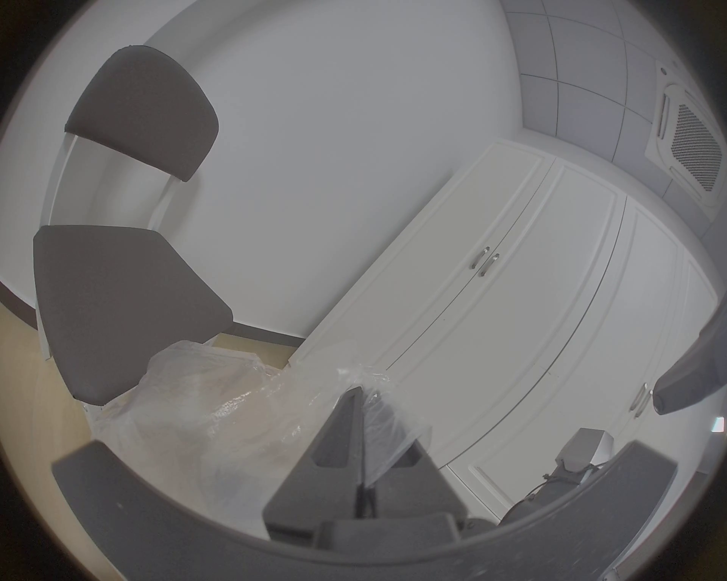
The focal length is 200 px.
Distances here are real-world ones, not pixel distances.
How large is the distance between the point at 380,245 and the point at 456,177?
1.854ft

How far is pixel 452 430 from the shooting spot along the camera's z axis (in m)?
0.519

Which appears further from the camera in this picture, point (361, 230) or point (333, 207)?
point (361, 230)

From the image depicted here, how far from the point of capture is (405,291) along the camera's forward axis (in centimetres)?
78.5

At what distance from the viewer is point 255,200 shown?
2.072ft

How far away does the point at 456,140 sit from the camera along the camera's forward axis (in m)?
0.926

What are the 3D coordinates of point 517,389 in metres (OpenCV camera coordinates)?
(0.478, 0.304, 0.465)

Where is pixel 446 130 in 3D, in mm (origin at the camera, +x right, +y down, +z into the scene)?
(466, -905, 845)

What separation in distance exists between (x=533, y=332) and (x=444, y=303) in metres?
0.324

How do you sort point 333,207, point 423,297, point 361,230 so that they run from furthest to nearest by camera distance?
point 361,230 > point 333,207 > point 423,297

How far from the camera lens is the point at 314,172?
0.690 m

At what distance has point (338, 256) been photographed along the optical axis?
102.8 cm

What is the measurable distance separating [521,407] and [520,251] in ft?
1.755

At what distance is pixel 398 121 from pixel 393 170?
0.770 feet

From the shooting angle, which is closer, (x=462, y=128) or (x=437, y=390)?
(x=437, y=390)

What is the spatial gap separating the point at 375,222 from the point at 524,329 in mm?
848

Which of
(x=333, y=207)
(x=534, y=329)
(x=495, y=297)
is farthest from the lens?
(x=333, y=207)

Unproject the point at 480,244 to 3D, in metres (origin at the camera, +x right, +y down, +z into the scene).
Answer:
(0.458, -0.183, 0.683)

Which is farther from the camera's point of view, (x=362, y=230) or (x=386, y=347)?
(x=362, y=230)

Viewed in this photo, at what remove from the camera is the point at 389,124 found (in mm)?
690

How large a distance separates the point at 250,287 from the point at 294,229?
0.341 m

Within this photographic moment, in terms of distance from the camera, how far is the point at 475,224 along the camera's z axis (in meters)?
0.716

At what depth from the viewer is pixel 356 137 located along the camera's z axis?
26.57 inches
